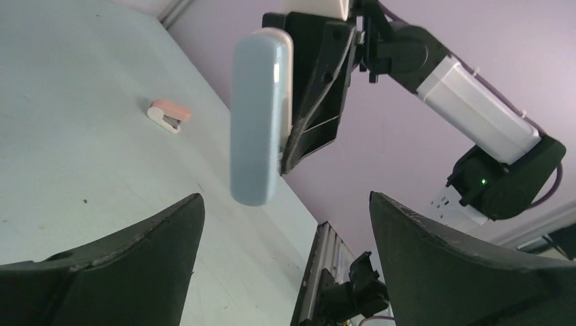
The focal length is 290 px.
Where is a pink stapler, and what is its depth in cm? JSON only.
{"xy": [168, 113], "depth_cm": 50.1}
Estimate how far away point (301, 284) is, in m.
0.573
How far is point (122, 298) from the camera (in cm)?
7.6
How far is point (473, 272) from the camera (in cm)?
6.5
